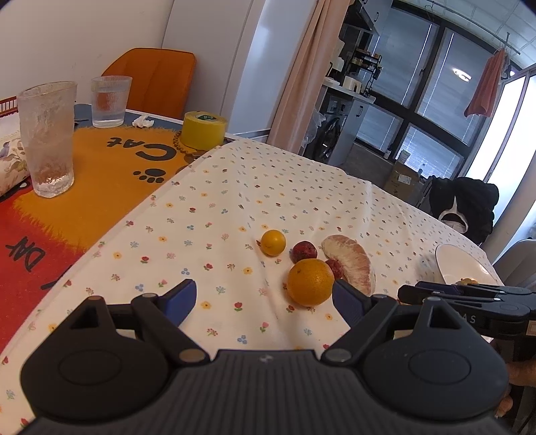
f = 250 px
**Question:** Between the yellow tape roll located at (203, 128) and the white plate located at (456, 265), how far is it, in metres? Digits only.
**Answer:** 0.478

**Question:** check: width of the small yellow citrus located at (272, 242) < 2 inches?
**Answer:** yes

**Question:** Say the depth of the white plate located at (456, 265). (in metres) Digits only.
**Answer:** 0.317

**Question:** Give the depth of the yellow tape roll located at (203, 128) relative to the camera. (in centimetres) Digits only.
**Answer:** 38.7

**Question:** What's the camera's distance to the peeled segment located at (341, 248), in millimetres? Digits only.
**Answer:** 272

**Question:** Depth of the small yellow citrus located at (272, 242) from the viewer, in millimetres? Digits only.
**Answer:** 241

